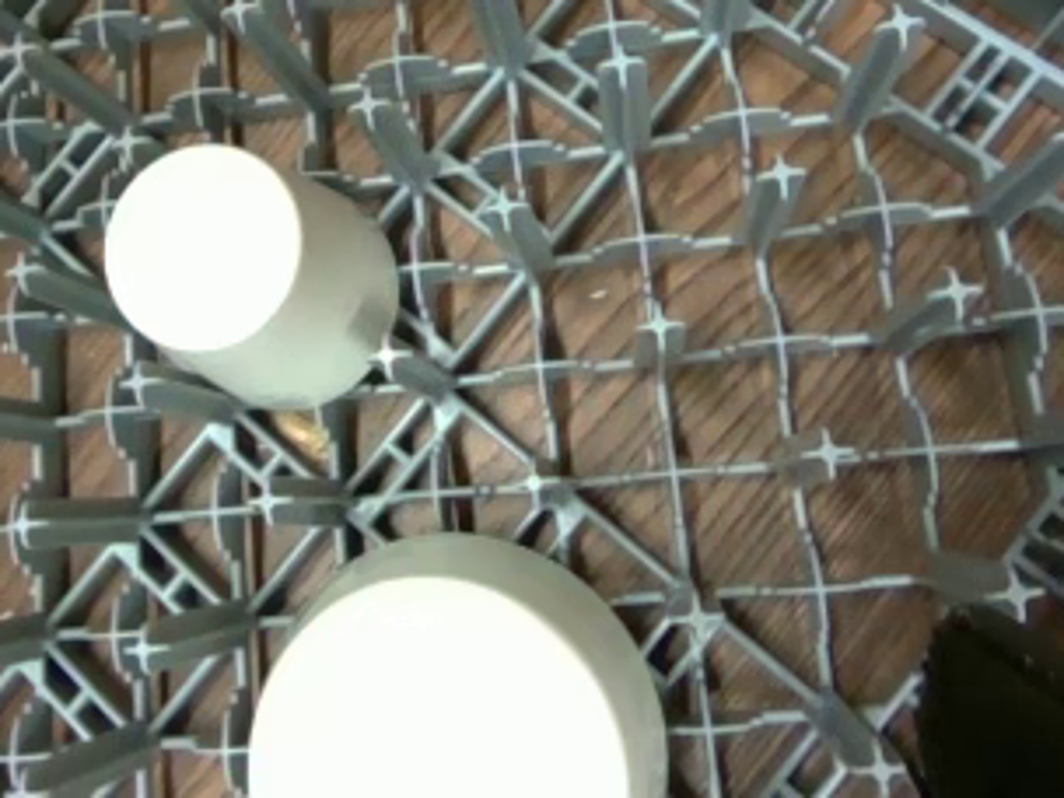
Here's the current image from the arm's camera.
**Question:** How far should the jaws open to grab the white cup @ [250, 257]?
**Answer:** 61 millimetres

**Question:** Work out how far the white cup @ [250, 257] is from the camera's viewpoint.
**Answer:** 304 millimetres

